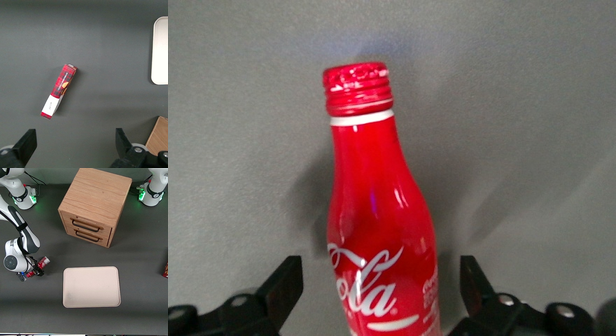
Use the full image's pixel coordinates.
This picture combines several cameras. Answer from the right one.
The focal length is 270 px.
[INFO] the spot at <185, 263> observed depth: 0.15 m
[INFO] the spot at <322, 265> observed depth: 0.16 m
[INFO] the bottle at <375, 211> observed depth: 0.11 m
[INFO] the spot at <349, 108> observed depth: 0.10 m
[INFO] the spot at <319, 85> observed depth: 0.13 m
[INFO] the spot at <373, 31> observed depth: 0.13 m
